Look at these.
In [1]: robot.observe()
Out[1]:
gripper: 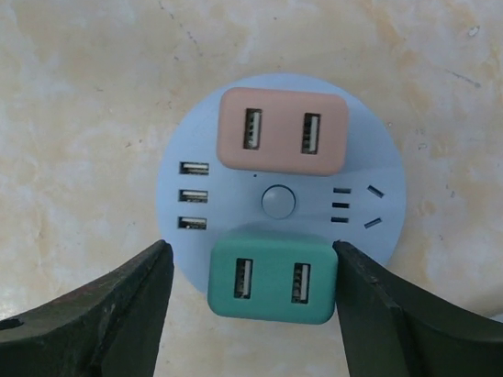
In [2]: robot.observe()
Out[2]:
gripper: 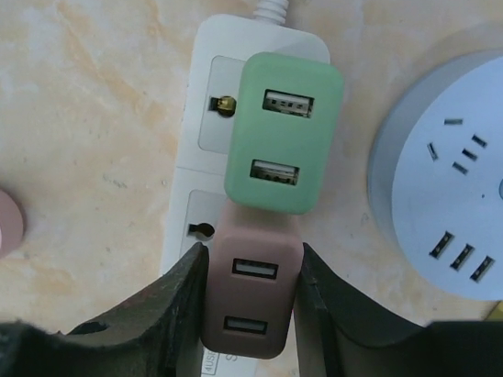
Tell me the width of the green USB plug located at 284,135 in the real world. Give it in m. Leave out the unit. 0.026
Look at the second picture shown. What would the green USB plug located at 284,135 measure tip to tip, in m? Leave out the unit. 0.041
